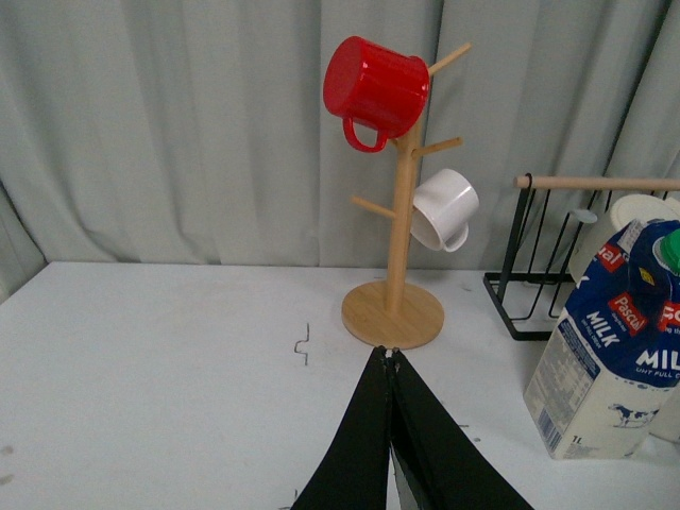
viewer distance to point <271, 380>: 0.436 m
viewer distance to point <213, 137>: 0.485 m
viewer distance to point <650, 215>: 0.415 m
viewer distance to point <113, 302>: 0.547 m
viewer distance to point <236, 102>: 0.465 m
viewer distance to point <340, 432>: 0.071 m
